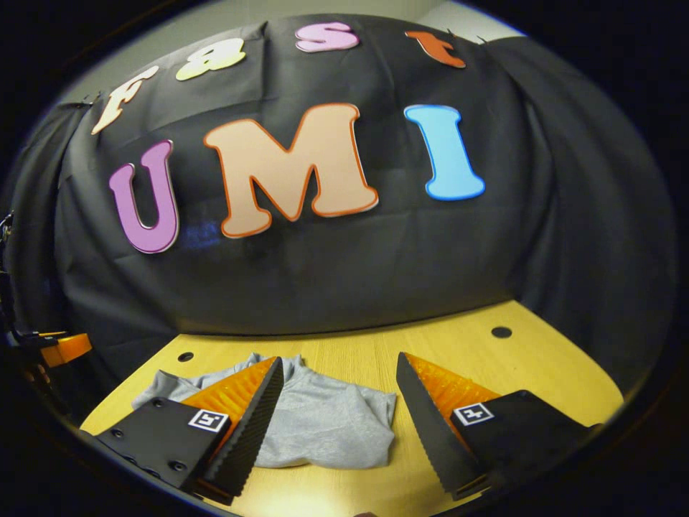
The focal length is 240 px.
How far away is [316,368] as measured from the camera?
44.7 centimetres

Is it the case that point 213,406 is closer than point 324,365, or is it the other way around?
point 213,406

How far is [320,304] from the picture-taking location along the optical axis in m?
0.516

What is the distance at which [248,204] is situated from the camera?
44.6 cm

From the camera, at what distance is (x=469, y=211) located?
1.546 ft

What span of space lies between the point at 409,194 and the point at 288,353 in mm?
508

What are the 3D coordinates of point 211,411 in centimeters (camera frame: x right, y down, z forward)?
(-5.7, 7.4, 6.5)

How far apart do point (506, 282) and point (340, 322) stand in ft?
1.505

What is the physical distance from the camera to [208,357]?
495 millimetres

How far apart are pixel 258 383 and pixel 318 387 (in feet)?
1.050

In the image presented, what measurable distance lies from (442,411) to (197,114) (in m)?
0.731

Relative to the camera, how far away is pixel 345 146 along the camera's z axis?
44.1 centimetres

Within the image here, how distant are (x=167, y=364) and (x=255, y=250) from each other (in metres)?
0.478

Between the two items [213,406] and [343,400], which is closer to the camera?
[213,406]

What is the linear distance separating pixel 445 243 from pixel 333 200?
268mm

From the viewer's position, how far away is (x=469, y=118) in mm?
454

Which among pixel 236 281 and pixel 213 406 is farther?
pixel 236 281

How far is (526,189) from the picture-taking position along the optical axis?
1.524 feet

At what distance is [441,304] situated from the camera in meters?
0.517

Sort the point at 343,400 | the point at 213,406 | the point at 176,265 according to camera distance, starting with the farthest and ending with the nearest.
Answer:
the point at 176,265, the point at 343,400, the point at 213,406

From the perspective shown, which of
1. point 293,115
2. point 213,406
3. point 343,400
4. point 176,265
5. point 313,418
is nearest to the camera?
point 213,406

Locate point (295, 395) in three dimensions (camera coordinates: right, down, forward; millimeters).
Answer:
(-88, 282, 346)

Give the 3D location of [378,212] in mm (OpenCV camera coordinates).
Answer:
(72, -109, 473)
